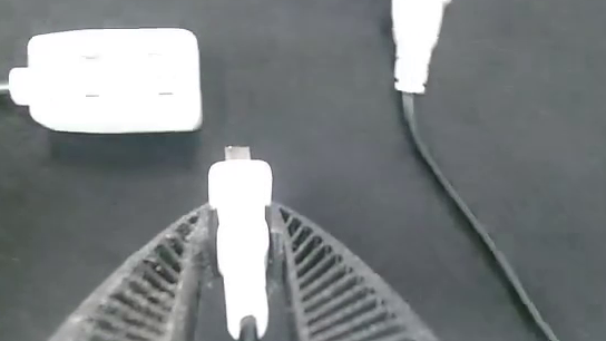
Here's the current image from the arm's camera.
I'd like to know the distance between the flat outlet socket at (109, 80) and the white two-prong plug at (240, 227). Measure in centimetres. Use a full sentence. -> A straight line from the flat outlet socket at (109, 80) to the white two-prong plug at (240, 227) would be 6.6 centimetres long.
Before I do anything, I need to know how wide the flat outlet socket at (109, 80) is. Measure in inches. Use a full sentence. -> Edge to edge, the flat outlet socket at (109, 80) spans 1.2 inches.
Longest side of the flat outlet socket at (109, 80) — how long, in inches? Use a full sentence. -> Tip to tip, the flat outlet socket at (109, 80) measures about 2.3 inches.
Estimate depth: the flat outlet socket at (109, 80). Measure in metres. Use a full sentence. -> The depth of the flat outlet socket at (109, 80) is 0.154 metres.
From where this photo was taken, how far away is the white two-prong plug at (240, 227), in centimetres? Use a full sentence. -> Seen from the camera, the white two-prong plug at (240, 227) lies at a depth of 12.3 centimetres.
